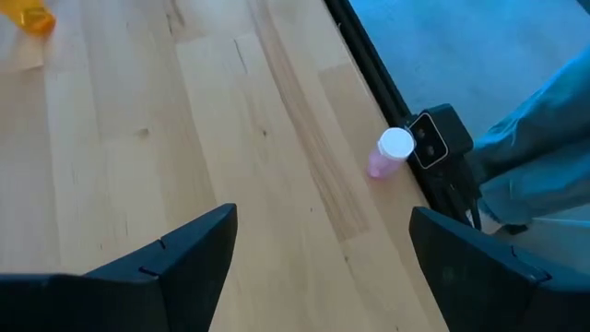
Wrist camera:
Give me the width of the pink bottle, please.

about 2.4 centimeters

